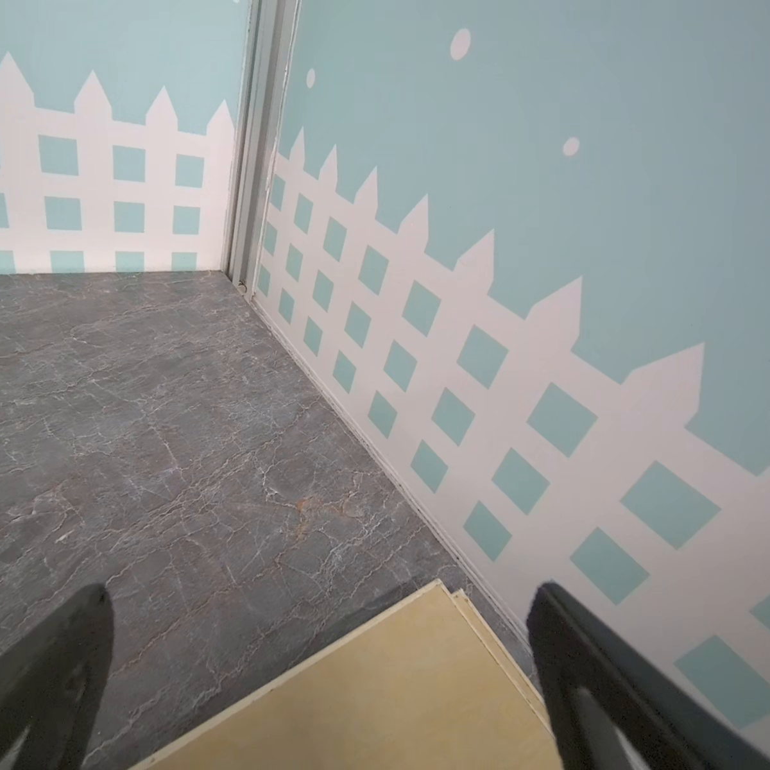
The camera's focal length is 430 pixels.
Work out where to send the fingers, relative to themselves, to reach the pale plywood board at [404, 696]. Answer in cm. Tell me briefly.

The pale plywood board at [404, 696] is 3.7 centimetres right, 13.0 centimetres down and 5.7 centimetres forward.

